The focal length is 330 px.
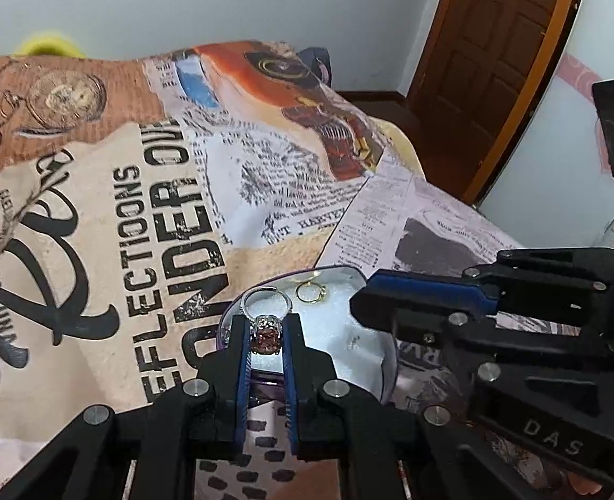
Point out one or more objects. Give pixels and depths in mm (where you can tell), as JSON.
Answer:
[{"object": "silver red-stoned ring", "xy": [266, 326]}, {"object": "heart-shaped purple box", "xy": [353, 341], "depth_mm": 185}]

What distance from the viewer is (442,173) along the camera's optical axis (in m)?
1.62

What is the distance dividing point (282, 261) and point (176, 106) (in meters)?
0.36

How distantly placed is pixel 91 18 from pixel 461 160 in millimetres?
1999

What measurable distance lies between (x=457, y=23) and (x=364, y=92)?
0.79 metres

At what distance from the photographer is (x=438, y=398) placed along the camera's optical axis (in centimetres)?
18.2

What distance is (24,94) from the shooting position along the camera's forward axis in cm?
29.5

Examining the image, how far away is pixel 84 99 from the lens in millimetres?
358

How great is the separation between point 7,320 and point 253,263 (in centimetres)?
17.6

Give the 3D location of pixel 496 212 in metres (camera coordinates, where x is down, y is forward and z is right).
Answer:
(-0.145, 1.170, 0.779)

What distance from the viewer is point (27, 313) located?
0.14 metres

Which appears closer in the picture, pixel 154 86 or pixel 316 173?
pixel 316 173

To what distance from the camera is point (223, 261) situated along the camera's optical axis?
220 millimetres

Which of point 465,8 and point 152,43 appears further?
point 465,8

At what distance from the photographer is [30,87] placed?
303mm

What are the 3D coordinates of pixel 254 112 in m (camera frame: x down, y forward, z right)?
(-0.220, 0.486, -0.080)

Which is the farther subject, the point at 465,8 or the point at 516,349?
the point at 465,8

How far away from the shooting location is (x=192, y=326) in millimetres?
189
